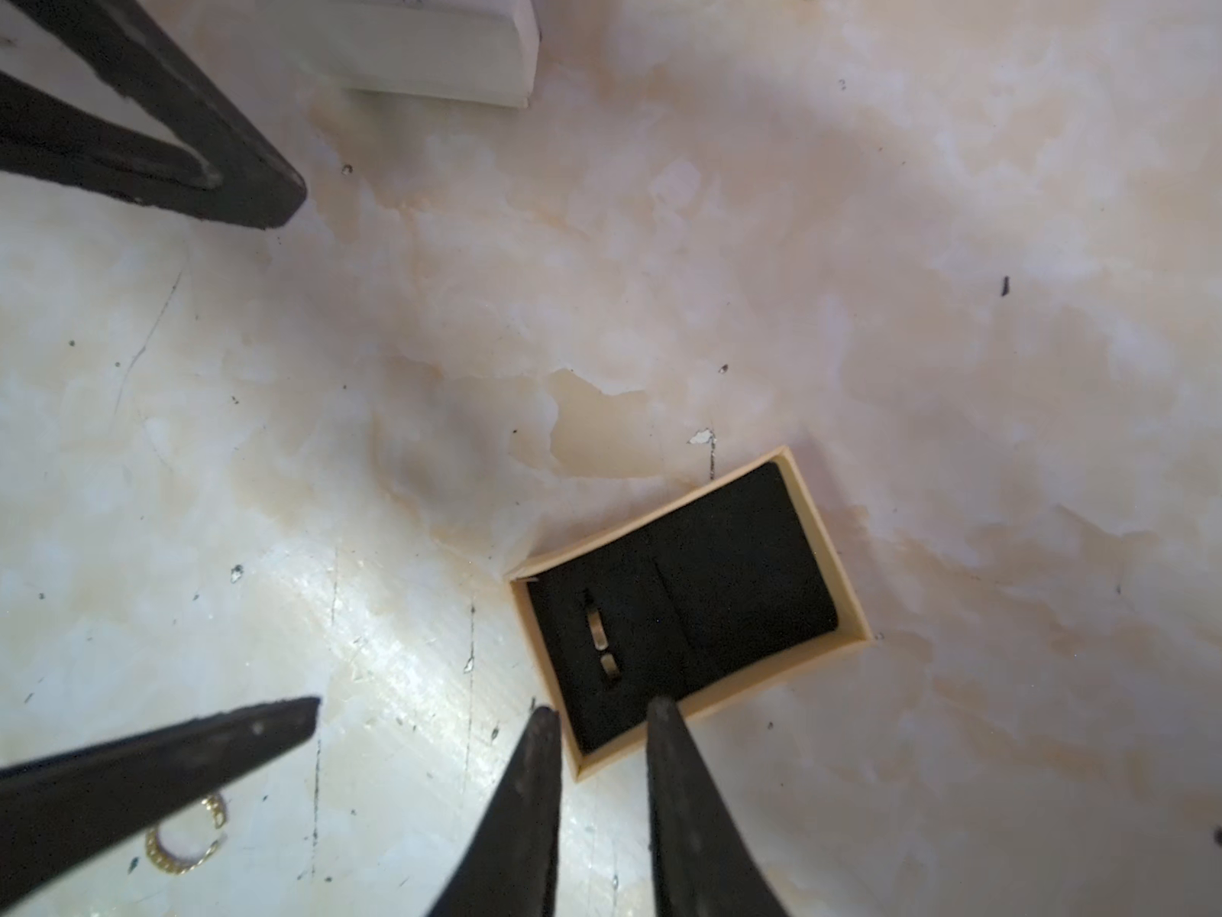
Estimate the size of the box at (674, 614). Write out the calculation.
Real size ≈ 7.9 cm
Edge pixels: (542, 675), (831, 544)
Size in the image = √((831 - 542)² + (675 - 544)²) = 317 px
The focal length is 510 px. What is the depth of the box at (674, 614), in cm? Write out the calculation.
Distance from the camera = focal length × real size / size in the image = 510 × 7.9 / 317 = 12.7 cm
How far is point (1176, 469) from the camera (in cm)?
14.9
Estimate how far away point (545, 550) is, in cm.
15.2
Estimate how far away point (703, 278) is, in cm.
16.3
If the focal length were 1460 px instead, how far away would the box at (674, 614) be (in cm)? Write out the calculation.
Distance from the camera = focal length × real size / size in the image = 1460 × 7.9 / 317 = 36.4 cm
